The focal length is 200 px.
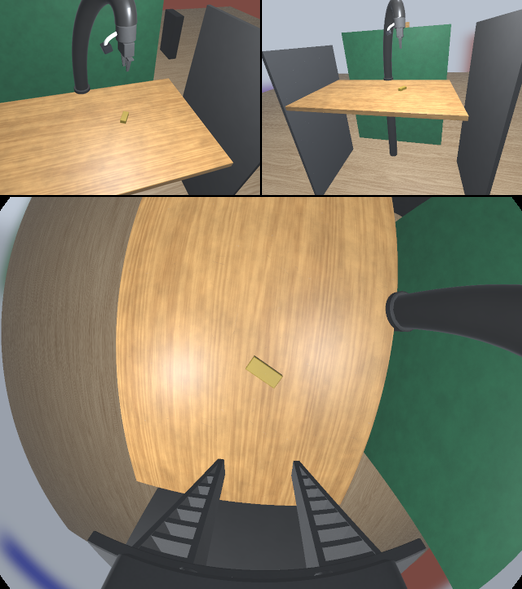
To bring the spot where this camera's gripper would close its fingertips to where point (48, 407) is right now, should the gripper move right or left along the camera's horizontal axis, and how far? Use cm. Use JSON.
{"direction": "left", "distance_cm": 256.7}

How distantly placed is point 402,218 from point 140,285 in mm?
989

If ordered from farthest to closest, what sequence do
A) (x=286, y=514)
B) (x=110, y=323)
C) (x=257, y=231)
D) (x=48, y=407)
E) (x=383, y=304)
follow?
(x=48, y=407) → (x=110, y=323) → (x=286, y=514) → (x=383, y=304) → (x=257, y=231)

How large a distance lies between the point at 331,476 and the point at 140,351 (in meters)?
0.543

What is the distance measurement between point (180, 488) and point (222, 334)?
1.385ft

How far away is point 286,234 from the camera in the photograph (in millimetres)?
297

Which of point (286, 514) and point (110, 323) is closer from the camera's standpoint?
point (286, 514)

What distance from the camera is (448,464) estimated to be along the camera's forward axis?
1.089ft

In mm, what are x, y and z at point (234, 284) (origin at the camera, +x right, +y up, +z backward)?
(-49, 202, -330)

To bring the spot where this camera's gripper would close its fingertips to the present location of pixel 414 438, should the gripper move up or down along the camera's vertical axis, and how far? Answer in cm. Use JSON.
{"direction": "down", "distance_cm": 10.5}

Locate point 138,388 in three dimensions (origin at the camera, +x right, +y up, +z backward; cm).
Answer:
(-27.8, 1.0, -39.0)

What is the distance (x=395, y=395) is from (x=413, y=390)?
10.7cm

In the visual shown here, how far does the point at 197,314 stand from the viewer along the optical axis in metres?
0.346

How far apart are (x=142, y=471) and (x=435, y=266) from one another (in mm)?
1098

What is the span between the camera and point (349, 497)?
5.350 feet

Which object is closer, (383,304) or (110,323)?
(383,304)

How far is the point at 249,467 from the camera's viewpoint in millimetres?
445

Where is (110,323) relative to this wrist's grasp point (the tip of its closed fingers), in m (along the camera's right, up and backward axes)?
(-1.171, 0.584, -1.061)

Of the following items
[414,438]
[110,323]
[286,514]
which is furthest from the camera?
[110,323]

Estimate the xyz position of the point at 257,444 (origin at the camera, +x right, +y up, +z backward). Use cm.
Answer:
(-0.6, -11.4, -42.6)

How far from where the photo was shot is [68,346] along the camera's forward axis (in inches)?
47.26

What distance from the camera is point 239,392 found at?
39.1cm

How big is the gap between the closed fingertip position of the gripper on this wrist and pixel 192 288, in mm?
358

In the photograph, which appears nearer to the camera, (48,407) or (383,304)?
(383,304)

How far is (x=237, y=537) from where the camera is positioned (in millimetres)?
497

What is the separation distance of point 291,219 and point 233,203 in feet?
0.411

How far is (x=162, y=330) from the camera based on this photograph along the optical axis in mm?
354
